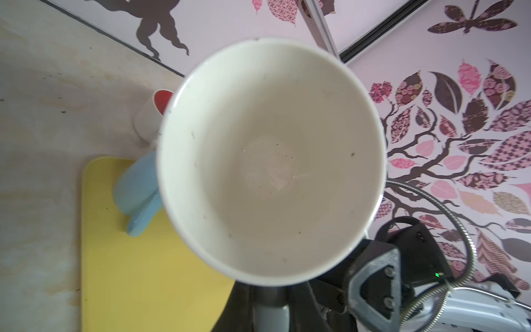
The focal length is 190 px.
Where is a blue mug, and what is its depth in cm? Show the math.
Location: (135, 190)
Edges: (133, 164), (141, 232)
Apparent span = sqrt((141 - 133)^2 + (232 - 164)^2) = 68 px
Real span ≈ 9.5 cm
Distance = focal length * real span / apparent span = 190 * 9.5 / 68 = 26.5 cm
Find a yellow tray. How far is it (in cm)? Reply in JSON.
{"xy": [150, 287], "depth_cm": 27.5}
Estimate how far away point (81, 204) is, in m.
0.256
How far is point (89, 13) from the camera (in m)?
0.409
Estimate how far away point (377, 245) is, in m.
0.168
